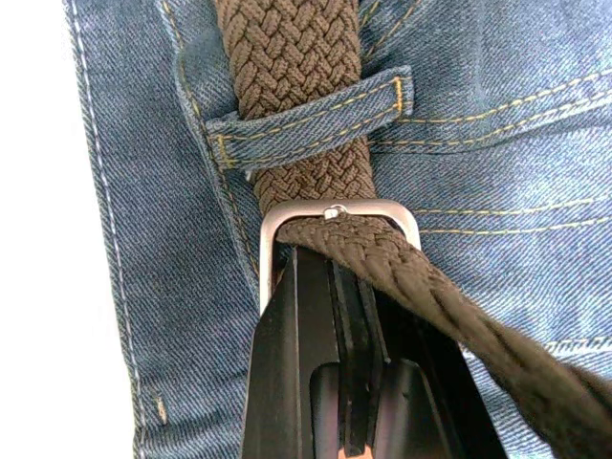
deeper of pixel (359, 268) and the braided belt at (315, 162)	The braided belt at (315, 162).
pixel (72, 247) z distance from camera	105 millimetres.
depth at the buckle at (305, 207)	89 millimetres.
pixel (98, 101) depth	104 millimetres.
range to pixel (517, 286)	101 millimetres.
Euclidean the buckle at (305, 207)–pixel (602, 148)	87 millimetres.
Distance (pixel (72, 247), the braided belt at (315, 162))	72 millimetres.
